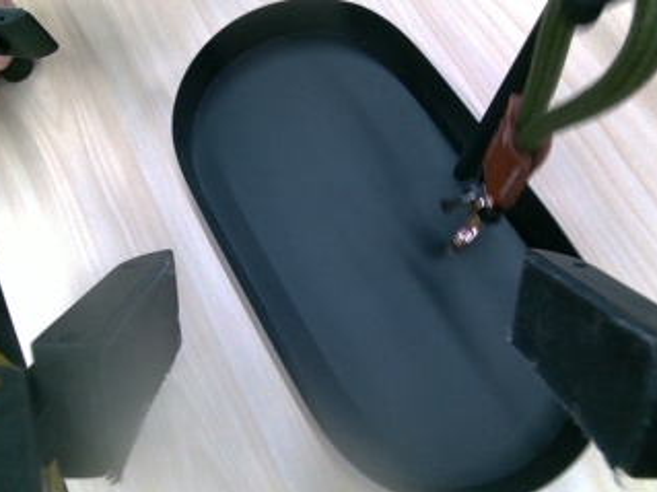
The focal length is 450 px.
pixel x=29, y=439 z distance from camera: 5cm.
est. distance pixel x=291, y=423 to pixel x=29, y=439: 20cm.
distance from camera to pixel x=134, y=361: 7cm.
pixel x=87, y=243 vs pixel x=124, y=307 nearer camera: Pixel x=124, y=307.
